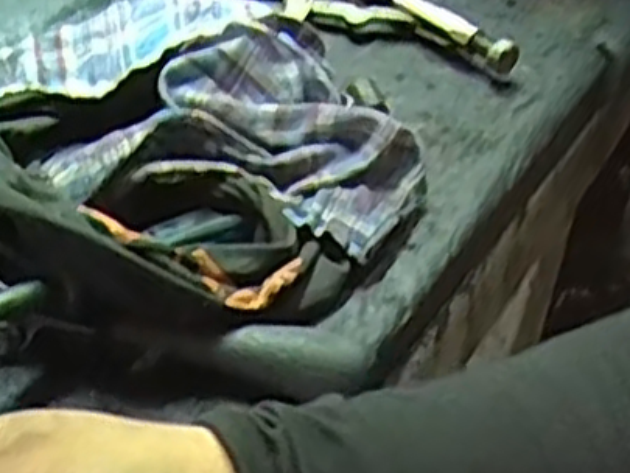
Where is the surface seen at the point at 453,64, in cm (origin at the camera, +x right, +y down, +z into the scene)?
(7.7, -9.7, 61.4)

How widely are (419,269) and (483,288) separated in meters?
0.070

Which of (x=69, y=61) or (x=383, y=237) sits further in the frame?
(x=69, y=61)

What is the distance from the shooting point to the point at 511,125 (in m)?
0.560

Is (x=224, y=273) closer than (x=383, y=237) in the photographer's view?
Yes

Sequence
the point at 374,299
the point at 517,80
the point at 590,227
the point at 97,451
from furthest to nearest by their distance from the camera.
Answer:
the point at 590,227 > the point at 517,80 > the point at 374,299 > the point at 97,451

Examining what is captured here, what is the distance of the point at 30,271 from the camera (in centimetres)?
37.7

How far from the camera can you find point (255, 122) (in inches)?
19.13

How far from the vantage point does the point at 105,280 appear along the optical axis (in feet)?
1.222

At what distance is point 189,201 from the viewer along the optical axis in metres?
0.433

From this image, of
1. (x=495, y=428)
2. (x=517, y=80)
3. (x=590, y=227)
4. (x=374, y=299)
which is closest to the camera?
(x=495, y=428)

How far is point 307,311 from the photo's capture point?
428mm

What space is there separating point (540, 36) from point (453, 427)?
0.433m

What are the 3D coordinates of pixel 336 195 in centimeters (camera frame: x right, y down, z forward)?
(0.9, -1.8, 46.6)

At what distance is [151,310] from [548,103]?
285 mm

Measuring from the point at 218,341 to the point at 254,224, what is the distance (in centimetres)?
7.4

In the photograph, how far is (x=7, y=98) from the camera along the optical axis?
1.602ft

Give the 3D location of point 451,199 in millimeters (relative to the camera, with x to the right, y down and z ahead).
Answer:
(63, -17, 504)

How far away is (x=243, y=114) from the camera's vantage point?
48.6 cm

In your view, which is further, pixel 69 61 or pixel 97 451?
pixel 69 61

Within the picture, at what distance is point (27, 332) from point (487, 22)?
39.5 cm

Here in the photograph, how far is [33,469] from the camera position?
22.8 centimetres
